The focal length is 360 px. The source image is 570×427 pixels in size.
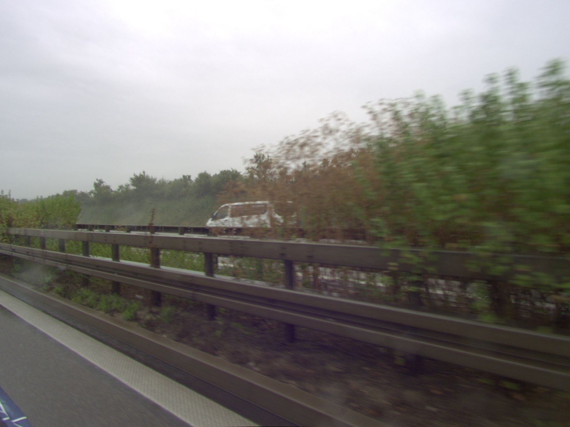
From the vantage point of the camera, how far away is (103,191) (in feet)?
209

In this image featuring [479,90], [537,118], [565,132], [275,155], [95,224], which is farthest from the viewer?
[95,224]

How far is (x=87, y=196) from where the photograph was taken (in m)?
72.7

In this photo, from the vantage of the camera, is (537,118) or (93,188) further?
(93,188)

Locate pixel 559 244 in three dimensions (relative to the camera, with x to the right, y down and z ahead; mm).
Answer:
(1525, 167, 2037)

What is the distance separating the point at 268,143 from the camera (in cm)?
491

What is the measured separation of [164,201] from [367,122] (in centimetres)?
5065

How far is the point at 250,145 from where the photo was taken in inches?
191

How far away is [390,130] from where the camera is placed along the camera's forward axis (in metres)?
3.70

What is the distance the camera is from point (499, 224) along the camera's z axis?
2290mm

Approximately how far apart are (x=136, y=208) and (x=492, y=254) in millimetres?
57073

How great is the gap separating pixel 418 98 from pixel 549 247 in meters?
1.29

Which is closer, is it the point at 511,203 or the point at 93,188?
the point at 511,203

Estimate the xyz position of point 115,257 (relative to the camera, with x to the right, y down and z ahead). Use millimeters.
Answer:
(-4415, 1110, 9053)

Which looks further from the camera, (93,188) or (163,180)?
(93,188)

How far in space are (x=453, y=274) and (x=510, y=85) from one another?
4.08 feet

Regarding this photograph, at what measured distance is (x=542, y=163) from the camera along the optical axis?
2077 millimetres

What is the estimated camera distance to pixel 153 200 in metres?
53.8

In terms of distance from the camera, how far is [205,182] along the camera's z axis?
150 feet

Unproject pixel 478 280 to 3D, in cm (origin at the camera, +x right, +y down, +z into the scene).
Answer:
(132, 45, 248)

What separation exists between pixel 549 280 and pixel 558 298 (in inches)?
4.2

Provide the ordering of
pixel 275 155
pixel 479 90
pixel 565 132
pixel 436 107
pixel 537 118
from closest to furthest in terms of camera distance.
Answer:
pixel 565 132, pixel 537 118, pixel 479 90, pixel 436 107, pixel 275 155

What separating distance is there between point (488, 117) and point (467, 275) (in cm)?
107
